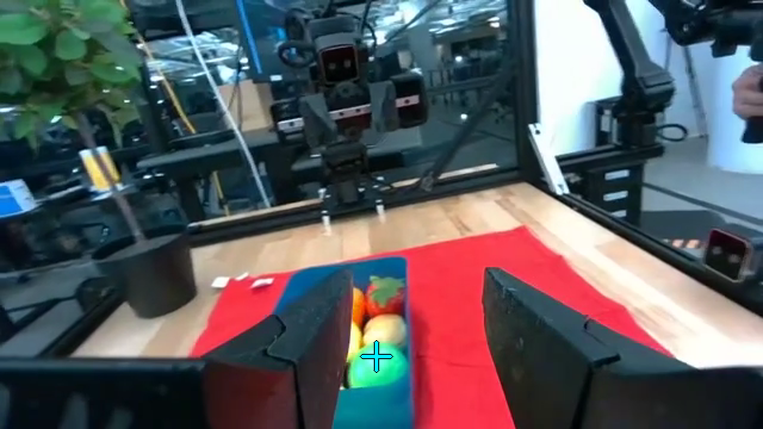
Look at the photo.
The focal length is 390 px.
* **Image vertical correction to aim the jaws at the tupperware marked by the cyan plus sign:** down
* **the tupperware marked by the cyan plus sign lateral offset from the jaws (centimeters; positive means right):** -2
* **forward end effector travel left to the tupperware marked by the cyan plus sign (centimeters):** 15
